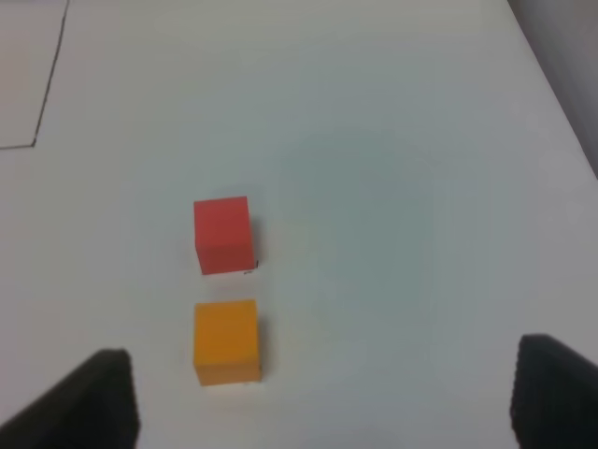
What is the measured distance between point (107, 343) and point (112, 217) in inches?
4.29

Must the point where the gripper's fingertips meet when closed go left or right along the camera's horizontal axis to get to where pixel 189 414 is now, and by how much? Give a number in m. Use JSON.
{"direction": "left", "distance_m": 0.074}

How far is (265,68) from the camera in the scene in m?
0.56

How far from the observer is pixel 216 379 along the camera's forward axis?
0.37 metres

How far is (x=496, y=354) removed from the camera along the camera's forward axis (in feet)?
1.27

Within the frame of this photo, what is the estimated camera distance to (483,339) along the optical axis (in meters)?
0.39

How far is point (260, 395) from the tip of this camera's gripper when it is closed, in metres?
0.27

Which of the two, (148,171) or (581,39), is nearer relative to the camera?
(148,171)

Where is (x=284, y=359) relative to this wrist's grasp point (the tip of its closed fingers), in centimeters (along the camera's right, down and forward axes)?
(-1.3, 5.9, 26.6)

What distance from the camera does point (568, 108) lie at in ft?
1.82

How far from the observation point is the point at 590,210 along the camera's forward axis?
455 millimetres

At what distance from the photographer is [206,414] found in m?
0.36

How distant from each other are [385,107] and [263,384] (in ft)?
0.93

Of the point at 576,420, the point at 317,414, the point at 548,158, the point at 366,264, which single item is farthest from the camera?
the point at 548,158

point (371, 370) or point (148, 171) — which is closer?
point (371, 370)

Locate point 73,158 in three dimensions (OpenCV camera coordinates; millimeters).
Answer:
(-193, -60, 489)

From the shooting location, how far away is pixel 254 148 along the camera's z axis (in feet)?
1.63

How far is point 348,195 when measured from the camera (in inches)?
18.37

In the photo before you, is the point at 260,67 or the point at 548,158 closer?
the point at 548,158

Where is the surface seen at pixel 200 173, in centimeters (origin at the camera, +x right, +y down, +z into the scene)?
(-8.2, -4.7, 48.1)

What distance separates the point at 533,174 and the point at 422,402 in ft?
0.74

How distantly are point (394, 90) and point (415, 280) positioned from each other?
208 mm

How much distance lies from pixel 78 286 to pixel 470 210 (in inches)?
12.18

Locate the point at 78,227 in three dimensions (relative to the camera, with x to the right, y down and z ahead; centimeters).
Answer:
(-17.3, 0.0, 44.8)

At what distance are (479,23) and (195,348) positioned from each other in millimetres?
456

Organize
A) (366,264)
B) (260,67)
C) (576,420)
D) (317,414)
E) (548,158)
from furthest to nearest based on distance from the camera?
(260,67), (548,158), (366,264), (317,414), (576,420)

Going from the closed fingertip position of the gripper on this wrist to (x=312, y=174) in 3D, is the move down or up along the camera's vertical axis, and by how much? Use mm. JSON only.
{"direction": "up", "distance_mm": 76}
